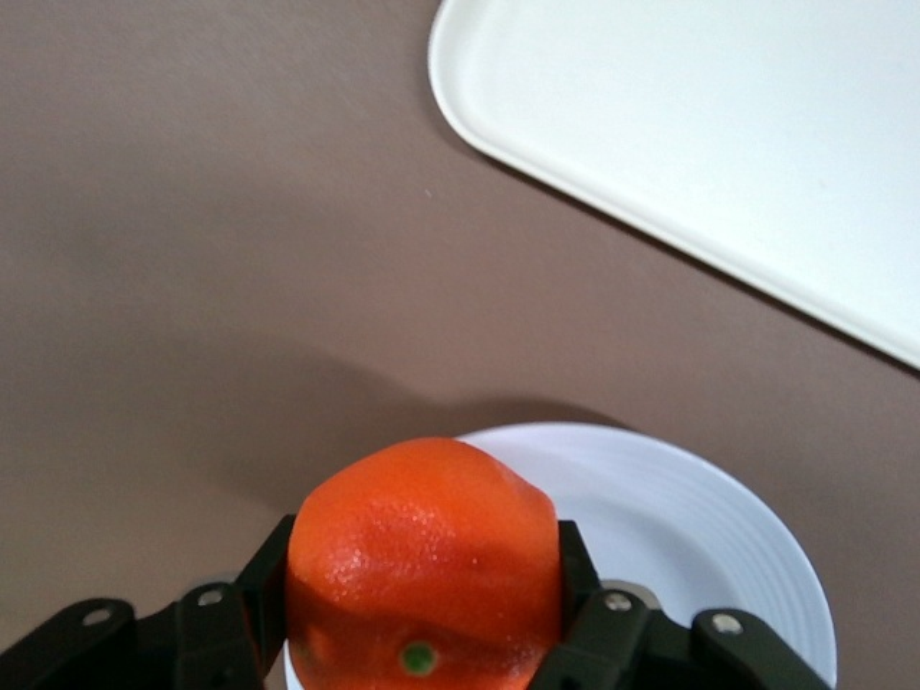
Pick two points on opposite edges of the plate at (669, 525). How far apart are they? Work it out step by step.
True size ~ 15.1 cm
Edges: (496, 427), (831, 623)
Size in pixels = sqrt((831 - 496)**2 + (623 - 427)**2) = 388 px
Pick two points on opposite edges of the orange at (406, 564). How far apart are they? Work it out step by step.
True size ~ 6.3 cm
Edges: (288, 564), (558, 564)
Size in pixels = 558 - 288 = 270 px
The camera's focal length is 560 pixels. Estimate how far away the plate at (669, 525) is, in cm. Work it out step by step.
Distance from the camera = focal length * true size / size in pixels = 560 * 15.1 / 388 = 21.8 cm
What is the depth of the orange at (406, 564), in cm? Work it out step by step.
Distance from the camera = focal length * true size / size in pixels = 560 * 6.3 / 270 = 13.1 cm
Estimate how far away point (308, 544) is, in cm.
12.6
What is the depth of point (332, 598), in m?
0.12
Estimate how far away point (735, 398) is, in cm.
22.9
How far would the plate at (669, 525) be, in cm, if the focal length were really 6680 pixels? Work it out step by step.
Distance from the camera = focal length * true size / size in pixels = 6680 * 15.1 / 388 = 260.0 cm
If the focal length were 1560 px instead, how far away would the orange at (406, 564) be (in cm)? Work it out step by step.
Distance from the camera = focal length * true size / size in pixels = 1560 * 6.3 / 270 = 36.4 cm
